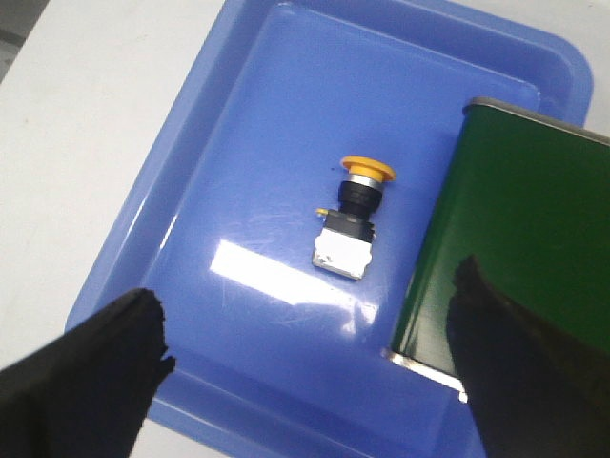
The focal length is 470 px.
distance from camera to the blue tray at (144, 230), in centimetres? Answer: Depth: 31.2 cm.
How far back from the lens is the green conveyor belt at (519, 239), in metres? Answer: Roughly 0.258 m from the viewpoint.
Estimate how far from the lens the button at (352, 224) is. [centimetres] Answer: The button at (352, 224) sits about 29.5 cm away.
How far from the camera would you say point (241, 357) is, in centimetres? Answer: 30.9 cm, roughly.
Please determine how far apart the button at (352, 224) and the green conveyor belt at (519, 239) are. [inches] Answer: roughly 3.8 in
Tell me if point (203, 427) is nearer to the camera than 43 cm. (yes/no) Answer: Yes.
